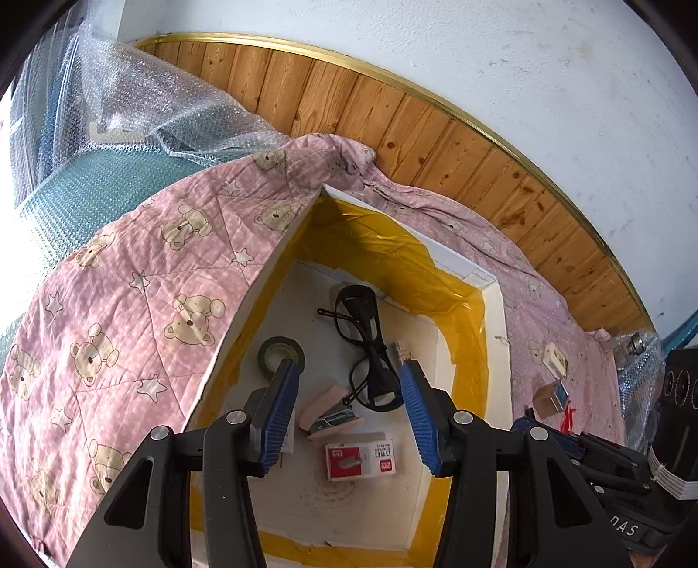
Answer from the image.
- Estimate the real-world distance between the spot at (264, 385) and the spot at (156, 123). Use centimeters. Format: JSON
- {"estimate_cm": 51.2}
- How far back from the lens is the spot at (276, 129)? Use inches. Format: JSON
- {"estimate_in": 18.6}
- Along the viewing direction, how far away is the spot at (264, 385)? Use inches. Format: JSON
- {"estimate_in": 9.3}
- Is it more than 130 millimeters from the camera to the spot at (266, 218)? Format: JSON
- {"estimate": true}
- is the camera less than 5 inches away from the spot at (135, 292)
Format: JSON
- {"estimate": false}
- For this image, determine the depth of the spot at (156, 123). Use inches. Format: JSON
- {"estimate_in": 13.1}
